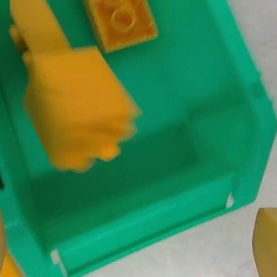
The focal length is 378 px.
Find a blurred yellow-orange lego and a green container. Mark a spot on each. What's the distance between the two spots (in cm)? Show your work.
Blurred yellow-orange lego: pixel (77, 105), depth ≈ 15.3 cm
Green container: pixel (233, 37), depth ≈ 16.3 cm
Gap across the image ≈ 7.2 cm
Depth gap = 16.3 − 15.3 = 1.0 cm
Total distance = √(gap across the image² + depth gap²) = √(7.2² + 1.0²) = 7.3 cm
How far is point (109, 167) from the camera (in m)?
0.219
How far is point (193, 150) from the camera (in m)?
0.229
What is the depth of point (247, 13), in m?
0.254
